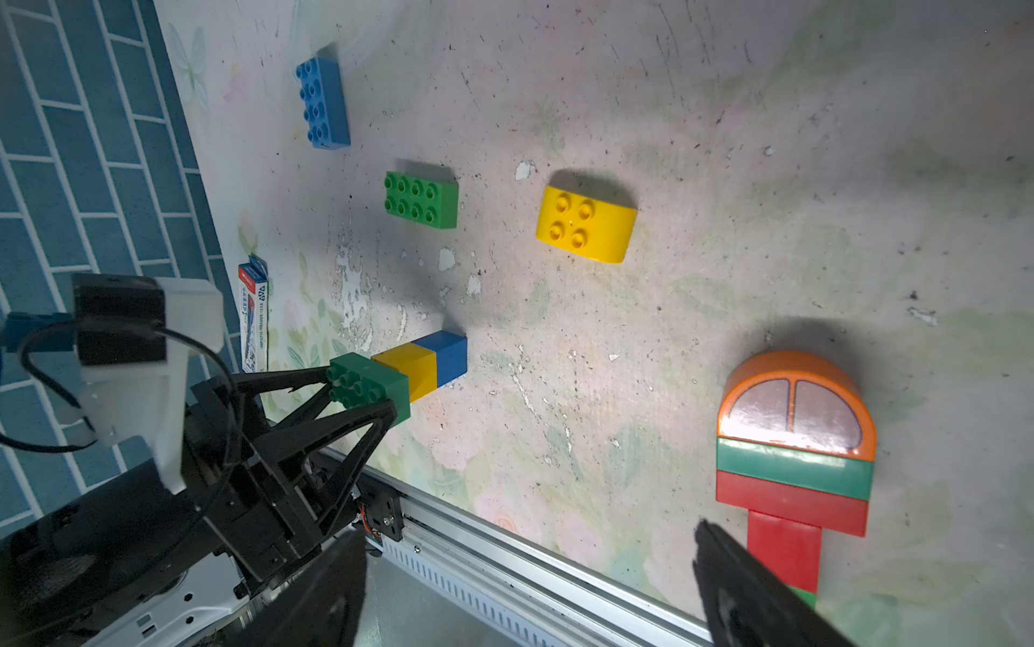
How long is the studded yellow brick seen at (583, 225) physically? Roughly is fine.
2 inches
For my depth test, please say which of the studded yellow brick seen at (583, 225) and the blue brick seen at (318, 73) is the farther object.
The blue brick
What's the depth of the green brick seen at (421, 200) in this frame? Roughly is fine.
11 inches
